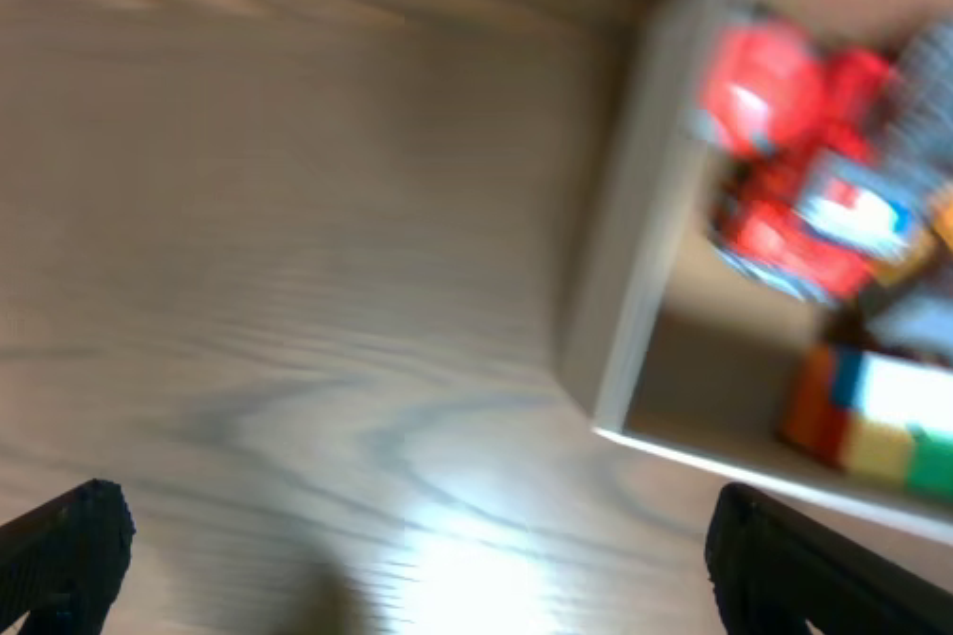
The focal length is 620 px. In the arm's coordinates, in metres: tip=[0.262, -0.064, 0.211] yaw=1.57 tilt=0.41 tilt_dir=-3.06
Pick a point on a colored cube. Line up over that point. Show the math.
Colored cube: pixel (889, 414)
Spot straight below the gripper: (422, 345)
Error right in the picture: about 0.198 m
Error up in the picture: about -0.020 m
Picture right, in the arm's axes = (cos(yaw), sin(yaw)) = (cos(1.57), sin(1.57)) = (0.001, 1.000)
Picture up, in the arm's axes = (-sin(yaw), cos(yaw)) = (-1.000, 0.001)
Move = error right * picture right + error up * picture up = 0.198 * (0.001, 1.000) + (-0.020) * (-1.000, 0.001) = (0.020, 0.198) m
Goal = tip + move = (0.262, -0.064) + (0.020, 0.198) = (0.282, 0.134) m
Length of the move = sqrt(0.020^2 + 0.198^2) = 0.199 m
Lined up before moving (within 0.02 m)? 0.199 >= 0.02, so no
